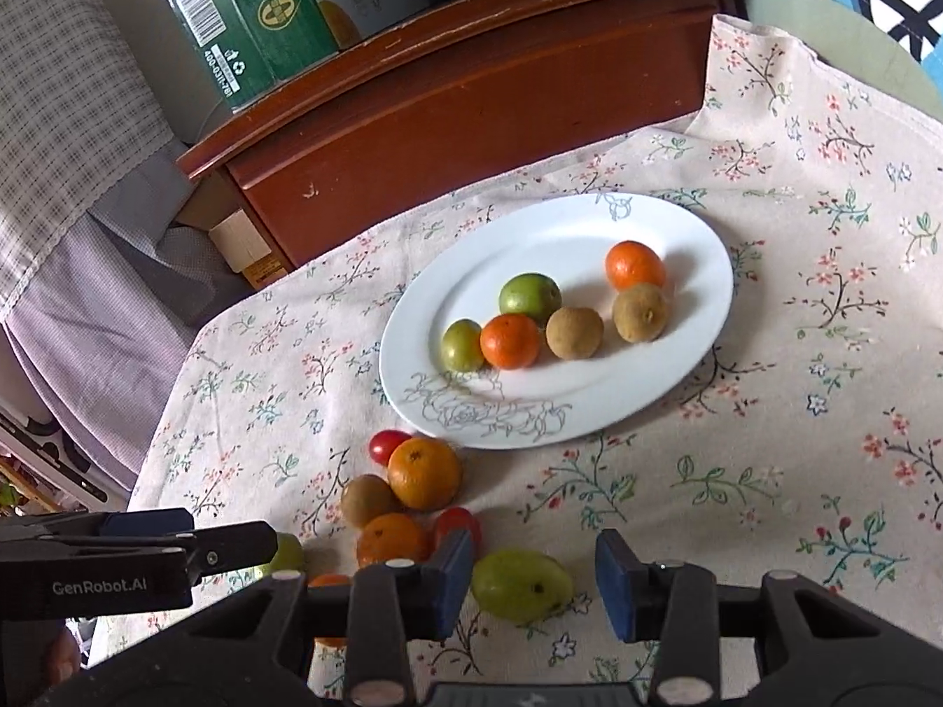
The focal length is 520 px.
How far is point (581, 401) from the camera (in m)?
0.23
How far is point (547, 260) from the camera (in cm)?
31.9
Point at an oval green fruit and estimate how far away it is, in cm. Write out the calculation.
Location: (461, 353)
Edges: (457, 320), (465, 372)
Span in the image = √((465 - 457)² + (372 - 320)²) = 53 px
Actual span ≈ 2.8 cm
Distance = focal length × actual span / span in the image = 520 × 2.8 / 53 = 27.5 cm
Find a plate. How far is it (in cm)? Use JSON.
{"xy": [555, 400], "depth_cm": 24.1}
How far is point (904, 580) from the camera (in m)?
0.14
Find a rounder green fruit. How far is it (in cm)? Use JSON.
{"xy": [516, 584], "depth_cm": 17.5}
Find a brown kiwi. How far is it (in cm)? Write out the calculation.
Location: (574, 331)
Edges: (545, 333), (603, 333)
Span in the image = 603 - 545 = 58 px
Actual span ≈ 2.8 cm
Distance = focal length × actual span / span in the image = 520 × 2.8 / 58 = 25.1 cm
